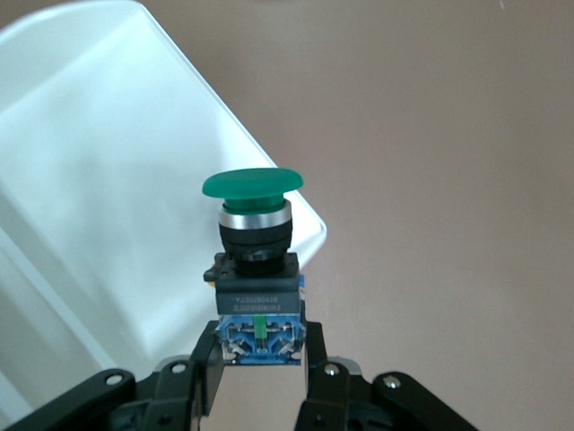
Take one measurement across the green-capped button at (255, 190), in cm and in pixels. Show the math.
Actual span ≈ 3.2 cm
Opposite edges: (203, 190), (291, 190)
Span in pixels = 291 - 203 = 88 px
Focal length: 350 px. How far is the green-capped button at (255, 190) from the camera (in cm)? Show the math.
Depth = focal length * actual span / span in pixels = 350 * 3.2 / 88 = 12.7 cm
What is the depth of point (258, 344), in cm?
13.5
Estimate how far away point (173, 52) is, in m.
0.312
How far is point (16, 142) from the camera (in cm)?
30.3
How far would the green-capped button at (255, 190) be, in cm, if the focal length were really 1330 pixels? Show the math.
Depth = focal length * actual span / span in pixels = 1330 * 3.2 / 88 = 48.4 cm
